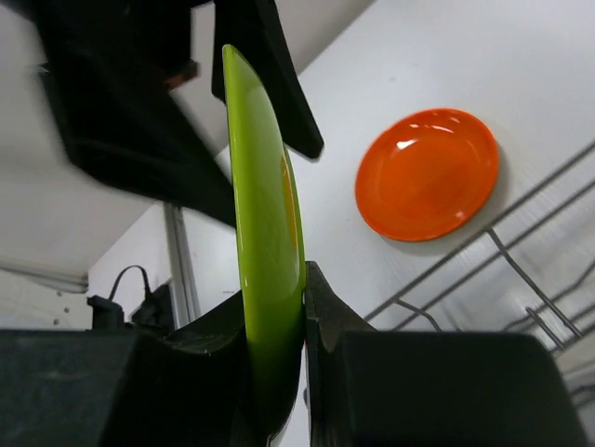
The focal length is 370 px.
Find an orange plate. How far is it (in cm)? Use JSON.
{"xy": [429, 172], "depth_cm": 38.8}
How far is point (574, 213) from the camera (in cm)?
30.2
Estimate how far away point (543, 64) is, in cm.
36.0
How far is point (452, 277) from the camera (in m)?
0.344
